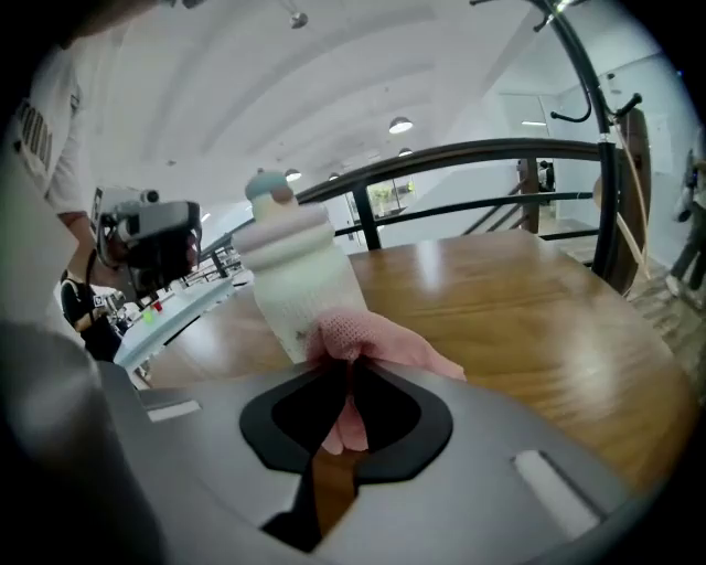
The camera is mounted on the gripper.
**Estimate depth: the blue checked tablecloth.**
I can't tell, because I don't see any blue checked tablecloth.

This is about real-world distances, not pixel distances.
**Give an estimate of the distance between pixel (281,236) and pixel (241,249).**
approx 2.9 centimeters

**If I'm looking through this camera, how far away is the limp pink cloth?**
Somewhere near 10.6 centimeters.

